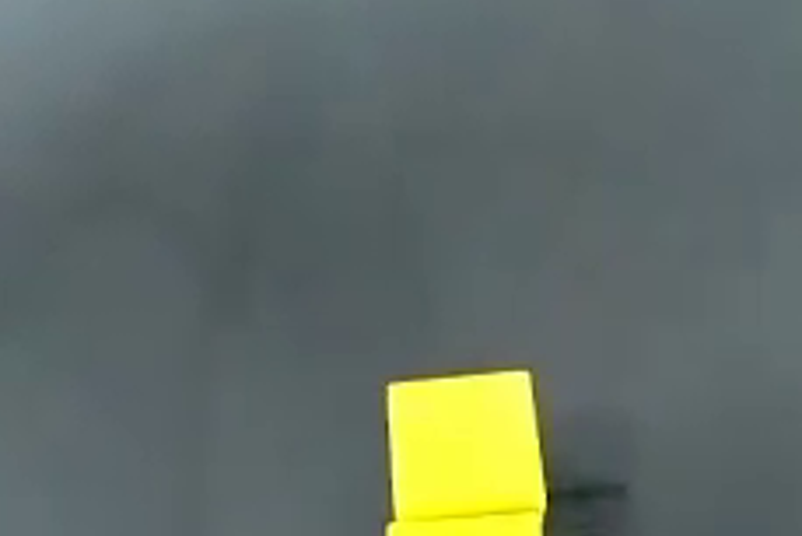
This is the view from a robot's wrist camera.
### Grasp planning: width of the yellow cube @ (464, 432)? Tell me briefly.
Around 3.0 cm across.

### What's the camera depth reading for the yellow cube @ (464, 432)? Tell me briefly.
About 14.9 cm from the camera.

